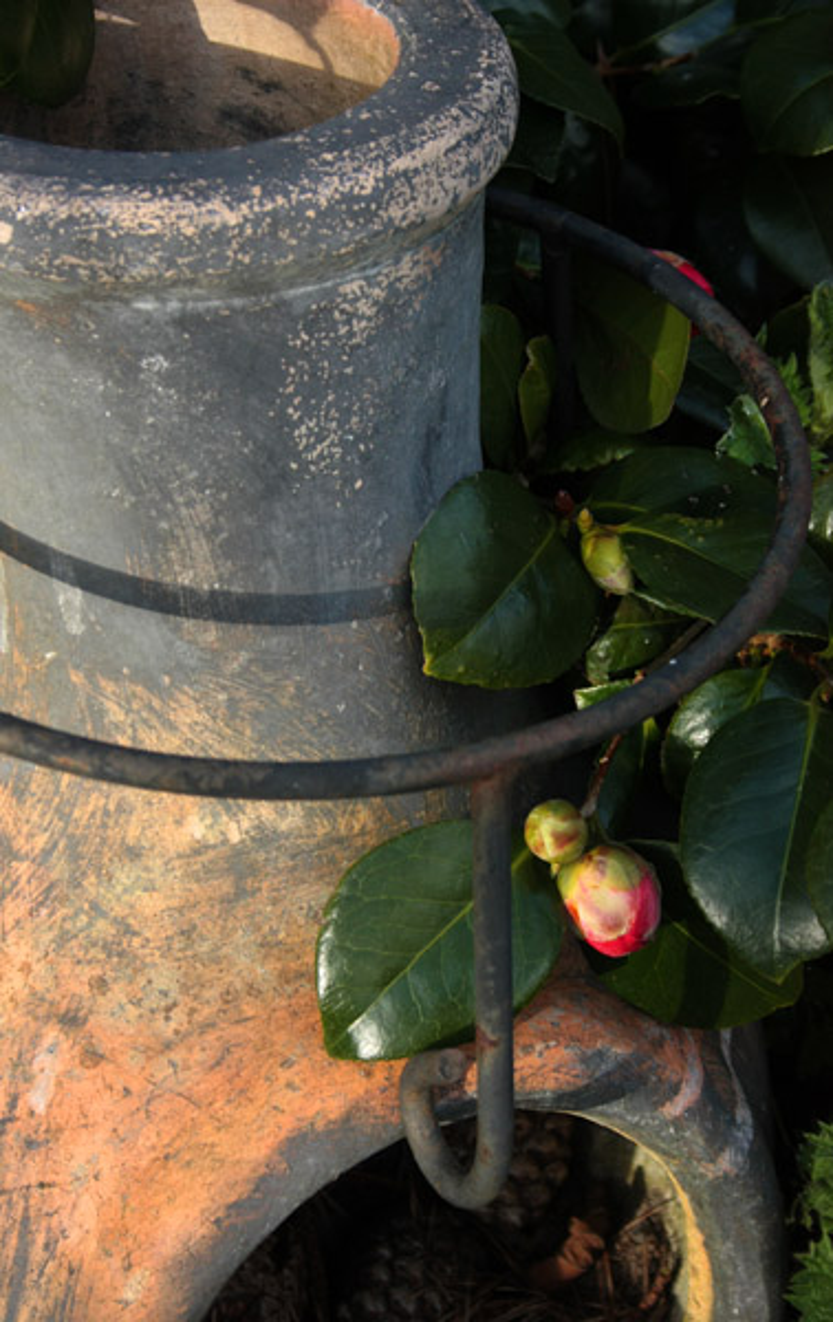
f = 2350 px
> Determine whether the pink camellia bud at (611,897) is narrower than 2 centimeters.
no
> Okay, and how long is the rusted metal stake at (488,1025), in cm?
approx. 12.9 centimeters
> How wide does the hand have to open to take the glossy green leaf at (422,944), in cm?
approx. 6.6 centimeters
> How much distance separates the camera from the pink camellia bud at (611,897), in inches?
approx. 29.6 inches
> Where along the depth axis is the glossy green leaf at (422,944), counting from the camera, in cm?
approx. 77.6 centimeters
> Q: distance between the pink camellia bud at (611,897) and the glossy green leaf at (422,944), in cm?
approx. 6.8 centimeters
